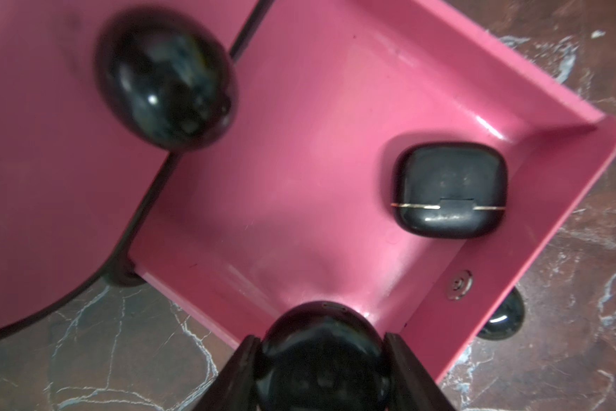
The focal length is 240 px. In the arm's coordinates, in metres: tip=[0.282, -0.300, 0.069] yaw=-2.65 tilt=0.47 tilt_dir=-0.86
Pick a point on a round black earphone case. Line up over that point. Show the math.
Round black earphone case: at (322, 365)
Going straight down, the gripper lands at: (321, 343)
Offset right in the picture ≈ 0.003 m
Offset up in the picture ≈ 0.008 m, after correcting for the viewing angle (in raw pixels, the point is below the landing spot)
Picture right, in the arm's axes = (cos(yaw), sin(yaw)) = (cos(-2.65), sin(-2.65)) = (-0.882, -0.472)
Picture up, in the arm's axes = (-sin(yaw), cos(yaw)) = (0.472, -0.882)
Move = offset right × picture right + offset up × picture up = 0.003 × (-0.882, -0.472) + 0.008 × (0.472, -0.882) = (0.001, -0.008) m
Target = tip + move = (0.282, -0.300) + (0.001, -0.008) = (0.283, -0.308) m
Distance to move = √(0.001² + (-0.008)²) = 0.008 m
Already lined up (within 0.02 m)? 0.008 < 0.02, so yes
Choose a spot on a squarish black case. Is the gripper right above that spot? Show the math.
Squarish black case: at (450, 190)
Going straight down, the gripper lands at: (321, 343)
Offset right in the picture ≈ 0.057 m
Offset up in the picture ≈ 0.058 m
Picture right, in the arm's axes = (cos(yaw), sin(yaw)) = (cos(-2.65), sin(-2.65)) = (-0.882, -0.472)
Picture up, in the arm's axes = (-sin(yaw), cos(yaw)) = (0.472, -0.882)
Move = offset right × picture right + offset up × picture up = 0.057 × (-0.882, -0.472) + 0.058 × (0.472, -0.882) = (-0.023, -0.078) m
Target = tip + move = (0.282, -0.300) + (-0.023, -0.078) = (0.259, -0.378) m
Distance to move = √((-0.023)² + (-0.078)²) = 0.081 m
Lined up (within 0.02 m)? 0.081 ≥ 0.02, so no
